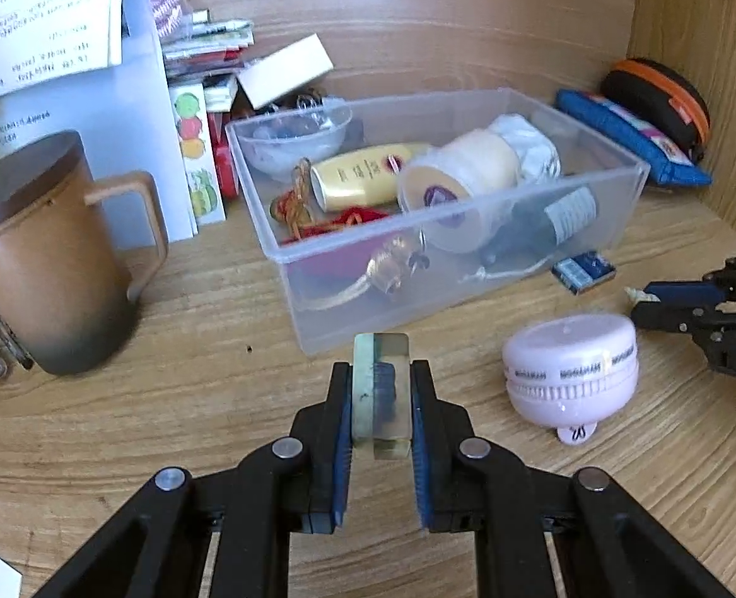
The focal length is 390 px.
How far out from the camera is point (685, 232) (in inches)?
11.38

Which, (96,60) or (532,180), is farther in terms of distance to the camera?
(532,180)

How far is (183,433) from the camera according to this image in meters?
0.163

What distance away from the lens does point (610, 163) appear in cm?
23.5

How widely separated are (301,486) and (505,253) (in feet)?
0.573

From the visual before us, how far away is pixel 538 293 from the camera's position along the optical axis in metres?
0.232

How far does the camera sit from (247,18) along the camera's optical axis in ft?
0.896

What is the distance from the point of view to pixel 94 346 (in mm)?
174

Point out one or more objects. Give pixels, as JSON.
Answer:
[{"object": "lidded brown mug", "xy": [43, 272]}]

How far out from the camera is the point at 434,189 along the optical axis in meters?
0.222

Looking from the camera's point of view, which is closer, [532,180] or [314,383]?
[314,383]

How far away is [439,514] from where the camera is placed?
0.067 m

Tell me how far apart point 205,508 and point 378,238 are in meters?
0.118

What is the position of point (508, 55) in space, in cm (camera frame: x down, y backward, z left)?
(-27.9, -36.2, -16.0)

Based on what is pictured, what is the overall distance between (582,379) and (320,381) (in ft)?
0.394

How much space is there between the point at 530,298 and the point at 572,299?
31 mm

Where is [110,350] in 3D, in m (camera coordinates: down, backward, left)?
(0.031, -0.185, 0.147)

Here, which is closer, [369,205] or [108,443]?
[108,443]
